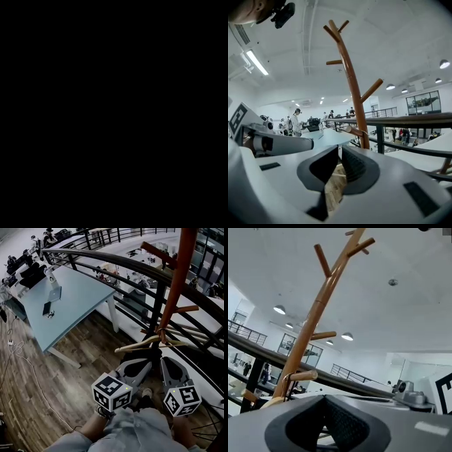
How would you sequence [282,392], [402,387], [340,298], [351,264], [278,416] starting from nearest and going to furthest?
[278,416]
[402,387]
[282,392]
[351,264]
[340,298]

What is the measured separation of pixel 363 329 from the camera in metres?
4.735

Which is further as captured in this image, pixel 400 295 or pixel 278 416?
pixel 400 295

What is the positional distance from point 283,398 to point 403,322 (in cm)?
418.3

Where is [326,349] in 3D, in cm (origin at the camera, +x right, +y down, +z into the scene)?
(-84.6, 59.7, 636.4)

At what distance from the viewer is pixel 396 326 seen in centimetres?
382.6

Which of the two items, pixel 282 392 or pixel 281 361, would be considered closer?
pixel 282 392

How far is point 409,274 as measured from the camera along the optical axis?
2046mm

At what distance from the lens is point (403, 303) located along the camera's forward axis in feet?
9.440

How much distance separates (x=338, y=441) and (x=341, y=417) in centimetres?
3.2

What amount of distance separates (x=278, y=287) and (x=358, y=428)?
4.775 metres

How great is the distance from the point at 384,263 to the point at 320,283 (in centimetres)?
204.2

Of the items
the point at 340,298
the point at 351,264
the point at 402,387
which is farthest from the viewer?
the point at 340,298

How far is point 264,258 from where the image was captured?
2.151 m

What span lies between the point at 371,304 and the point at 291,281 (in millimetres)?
2951

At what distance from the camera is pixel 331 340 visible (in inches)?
242.47

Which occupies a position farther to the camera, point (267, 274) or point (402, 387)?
point (267, 274)

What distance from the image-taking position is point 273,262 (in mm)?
2457

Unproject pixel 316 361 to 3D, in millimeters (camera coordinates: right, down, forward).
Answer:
(-1415, 1307, 6130)

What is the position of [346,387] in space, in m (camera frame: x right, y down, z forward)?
(0.046, 0.315, 0.645)

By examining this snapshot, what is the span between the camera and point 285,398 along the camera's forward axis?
0.208 metres

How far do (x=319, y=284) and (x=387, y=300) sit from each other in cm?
227.5

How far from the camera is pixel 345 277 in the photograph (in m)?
2.779
